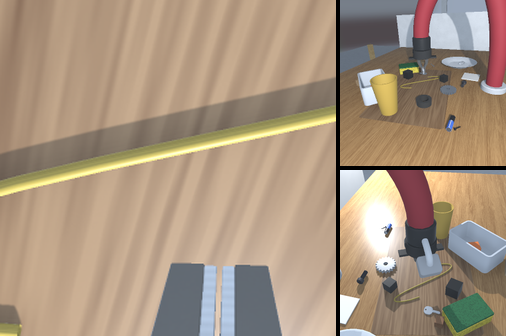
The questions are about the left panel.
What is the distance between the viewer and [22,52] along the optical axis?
0.390 ft

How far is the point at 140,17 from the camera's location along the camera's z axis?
113 mm

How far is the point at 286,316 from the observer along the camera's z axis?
14.6cm

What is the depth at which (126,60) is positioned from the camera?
0.118 meters

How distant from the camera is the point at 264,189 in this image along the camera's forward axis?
129mm
